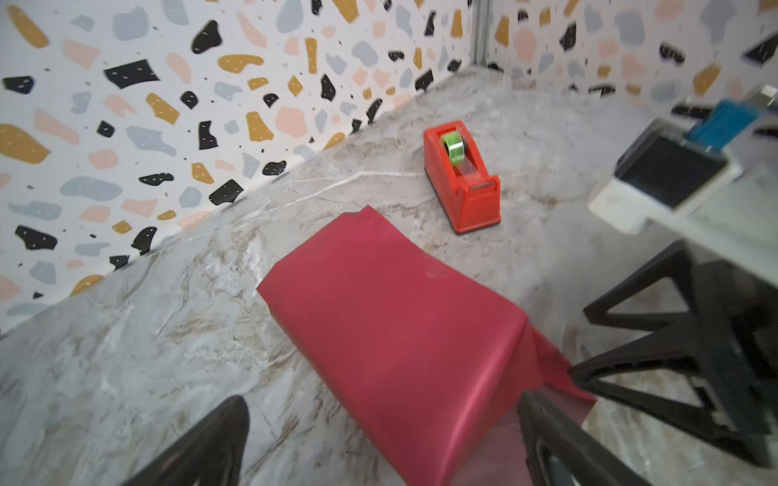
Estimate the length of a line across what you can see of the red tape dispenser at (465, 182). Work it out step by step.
Actual span ≈ 15.5 cm
Edges: (438, 126), (487, 226)
Apparent span = √((487 − 438)² + (226 − 126)²) = 111 px
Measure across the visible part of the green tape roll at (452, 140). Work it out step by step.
Actual span ≈ 4.3 cm
Edges: (448, 132), (461, 163)
Apparent span = √((461 − 448)² + (163 − 132)²) = 34 px
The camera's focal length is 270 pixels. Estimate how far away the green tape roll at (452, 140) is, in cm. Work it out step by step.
Depth = focal length × actual span ÷ apparent span = 270 × 4.3 ÷ 34 = 34.1 cm
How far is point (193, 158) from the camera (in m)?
0.457
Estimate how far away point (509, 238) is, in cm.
34.3
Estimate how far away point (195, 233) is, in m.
0.463
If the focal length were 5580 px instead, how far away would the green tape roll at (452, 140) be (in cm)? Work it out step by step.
Depth = focal length × actual span ÷ apparent span = 5580 × 4.3 ÷ 34 = 705.7 cm
